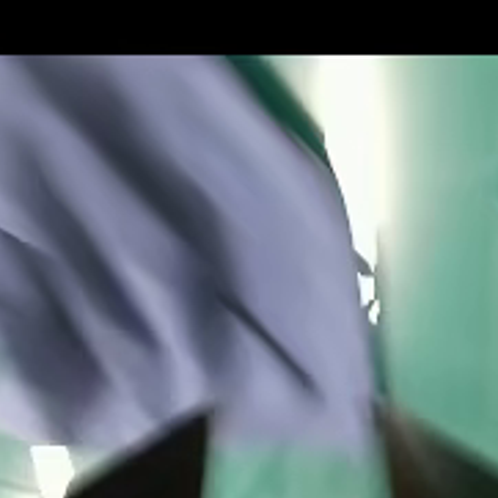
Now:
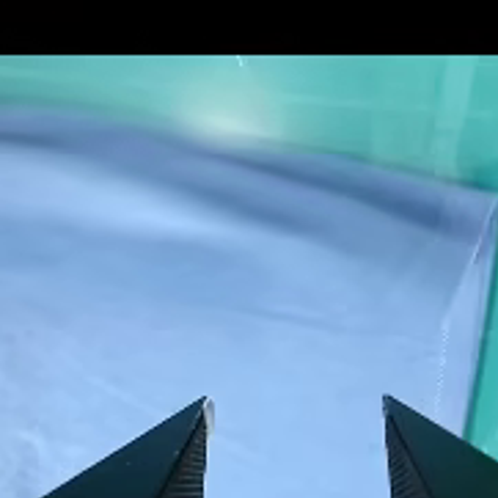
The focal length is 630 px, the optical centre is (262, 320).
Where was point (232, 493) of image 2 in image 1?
out of view
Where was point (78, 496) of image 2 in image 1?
on the gripper
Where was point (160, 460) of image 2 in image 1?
on the gripper
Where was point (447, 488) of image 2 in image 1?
on the gripper
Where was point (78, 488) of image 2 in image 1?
on the gripper
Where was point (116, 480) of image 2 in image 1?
on the gripper
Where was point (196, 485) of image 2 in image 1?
on the gripper
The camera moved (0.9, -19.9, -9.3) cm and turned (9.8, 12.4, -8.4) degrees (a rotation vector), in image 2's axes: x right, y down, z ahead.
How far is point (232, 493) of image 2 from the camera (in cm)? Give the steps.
Match in image 1: out of view, so can't triangulate
Estimated depth ≈ 37.3 cm
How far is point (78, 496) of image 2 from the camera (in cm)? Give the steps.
Match in image 1: it moves with the camera, so can't triangulate
Estimated depth ≈ 11.2 cm
